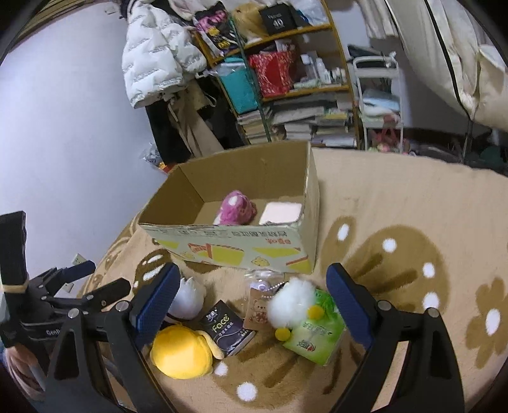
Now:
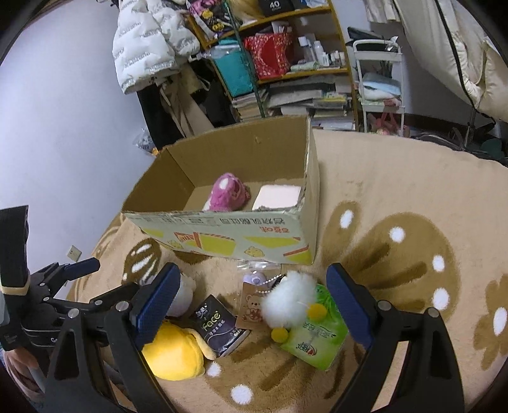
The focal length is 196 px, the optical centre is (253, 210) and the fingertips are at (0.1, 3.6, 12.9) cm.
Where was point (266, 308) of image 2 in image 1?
[271, 311]
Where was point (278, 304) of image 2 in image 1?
[281, 306]
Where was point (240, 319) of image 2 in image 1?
[247, 321]
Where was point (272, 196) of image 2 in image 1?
[277, 212]
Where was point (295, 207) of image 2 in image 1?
[295, 222]
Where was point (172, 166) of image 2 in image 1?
[184, 183]
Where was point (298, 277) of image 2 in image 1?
[299, 282]
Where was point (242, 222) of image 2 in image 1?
[251, 235]
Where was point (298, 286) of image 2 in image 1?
[299, 290]
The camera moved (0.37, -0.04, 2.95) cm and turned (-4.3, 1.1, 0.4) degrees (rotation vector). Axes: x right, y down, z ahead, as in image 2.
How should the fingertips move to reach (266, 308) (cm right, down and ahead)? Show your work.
In image 1: (271, 311)
Lens distortion: large, but it has little effect on this depth
With the camera's turn undone = (271, 311) rotated by (4.3, -1.1, -0.4) degrees = (267, 293)
Shift in y = 293 − 308 = -15 px
Pixels from centre = 293 − 210 = 83 px
Depth = (focal length × move down − pixels from centre × move ahead) ÷ shift = (196 × (-0.04) − 83 × 2.95) ÷ (-15) = (-7.84 − 244.85) ÷ (-15) = -252.69 ÷ (-15) = 16.8 cm
Right of the camera ≈ 1.2 cm
Down from the camera ≈ 9.1 cm
Offset = (right, down, depth) − fingertips = (1.2, 9.1, 16.8) − (0.1, 3.6, 12.9) = (1.1, 5.5, 3.9) cm
Between the fingers? no
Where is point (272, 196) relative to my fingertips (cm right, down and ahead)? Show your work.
In image 1: (277, 212)
Lens distortion: small
With the camera's turn undone = (277, 212) rotated by (4.3, -1.1, -0.4) degrees = (273, 197)
Shift in x = 273 − 272 = 1 px, too small to triangulate
Depth by eye ≈ 22.2 cm
Right of the camera = (x − centre x) × depth ÷ focal length = (272 − 253) × 22.2 ÷ 196 = 2.2 cm
Down from the camera = (y − centre y) × depth ÷ focal length = (196 − 210) × 22.2 ÷ 196 = -1.6 cm
Offset = (right, down, depth) − fingertips = (2.2, -1.6, 22.2) − (0.1, 3.6, 12.9) = (2.1, -5.2, 9.3) cm
Between the fingers? no
